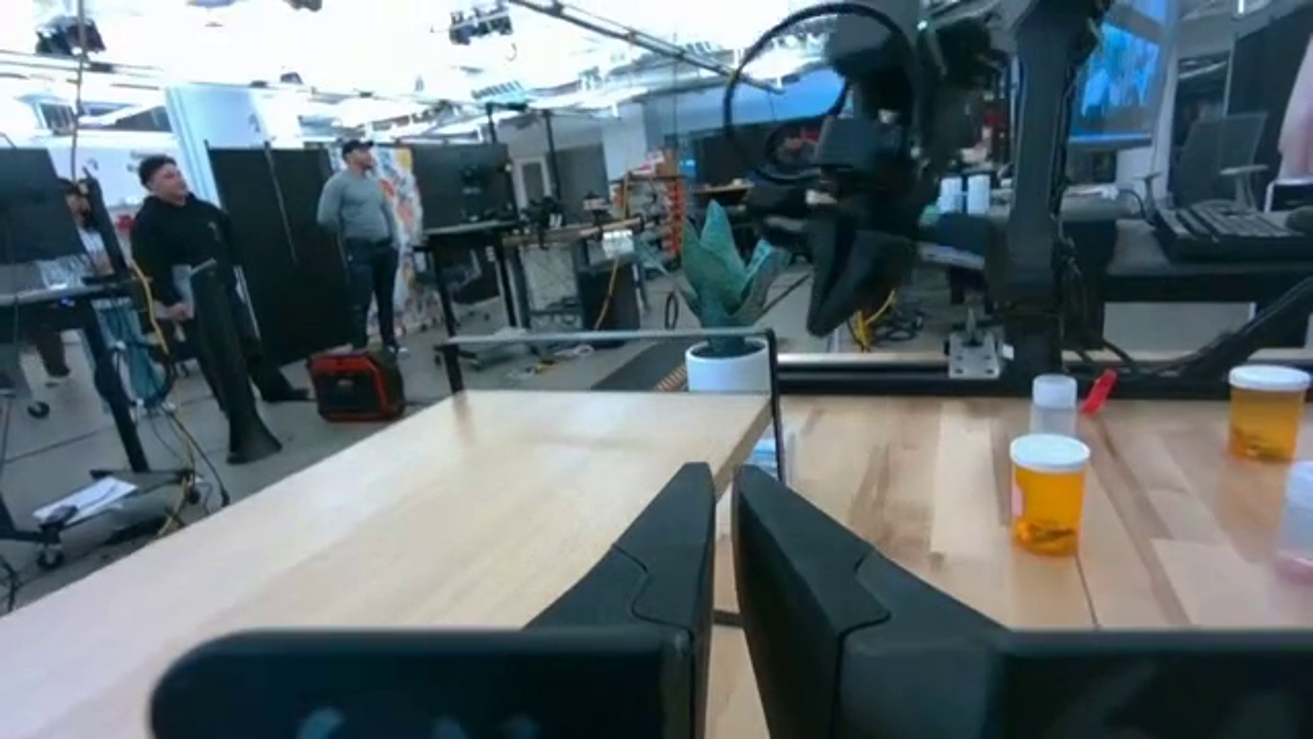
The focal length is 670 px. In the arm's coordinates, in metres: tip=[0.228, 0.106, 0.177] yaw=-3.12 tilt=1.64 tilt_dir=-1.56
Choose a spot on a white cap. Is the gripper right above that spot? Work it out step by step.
White cap: at (1047, 452)
Where the gripper would land: below the image
Gap right in the image ≈ 0.187 m
Gap up in the image ≈ 0.235 m
Image right, in the arm's axes = (cos(yaw), sin(yaw)) = (cos(-3.12), sin(-3.12)) = (-1.000, -0.022)
Image up, in the arm's axes = (-sin(yaw), cos(yaw)) = (0.022, -1.000)
Move = gap right × image right + gap up × image up = 0.187 × (-1.000, -0.022) + 0.235 × (0.022, -1.000) = (-0.182, -0.239) m
New position = tip + move = (0.228, 0.106) + (-0.182, -0.239) = (0.046, -0.133) m
Length of the move = √((-0.182)² + (-0.239)²) = 0.300 m
Lined up (within 0.02 m)? 0.300 ≥ 0.02, so no
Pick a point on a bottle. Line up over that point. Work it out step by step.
Bottle: at (1055, 386)
Where the gripper would land: below the image
Gap right in the image ≈ 0.250 m
Gap up in the image ≈ 0.339 m
Image right, in the arm's axes = (cos(yaw), sin(yaw)) = (cos(-3.12), sin(-3.12)) = (-1.000, -0.022)
Image up, in the arm's axes = (-sin(yaw), cos(yaw)) = (0.022, -1.000)
Move = gap right × image right + gap up × image up = 0.250 × (-1.000, -0.022) + 0.339 × (0.022, -1.000) = (-0.243, -0.345) m
New position = tip + move = (0.228, 0.106) + (-0.243, -0.345) = (-0.015, -0.239) m
Length of the move = √((-0.243)² + (-0.345)²) = 0.422 m
Lined up before the move (within 0.02 m)? 0.422 ≥ 0.02, so no
